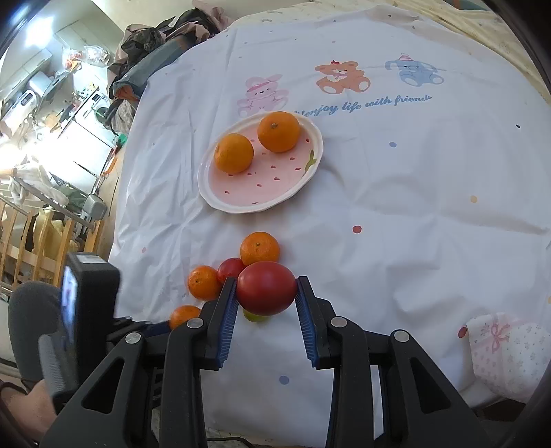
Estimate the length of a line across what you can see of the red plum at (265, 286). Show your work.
Actual size ≈ 3.0 cm
Opposite edges: (258, 261), (273, 315)
Size in the image = √((273 − 258)² + (315 − 261)²) = 56 px
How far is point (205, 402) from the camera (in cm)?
18.4
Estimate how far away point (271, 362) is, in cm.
18.5
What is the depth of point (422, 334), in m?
0.137
